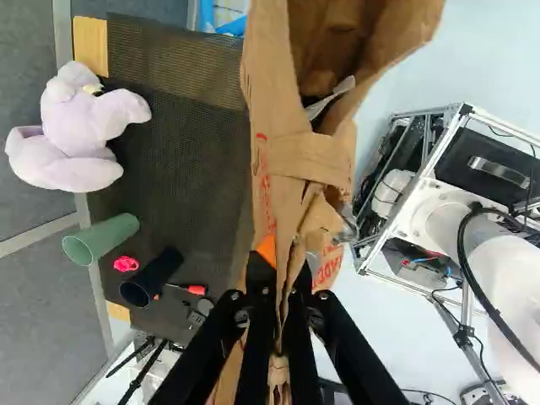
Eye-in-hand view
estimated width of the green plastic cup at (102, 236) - 8.2 centimetres.
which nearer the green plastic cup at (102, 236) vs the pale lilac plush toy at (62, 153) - The pale lilac plush toy.
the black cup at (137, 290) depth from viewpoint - 54.6 centimetres.
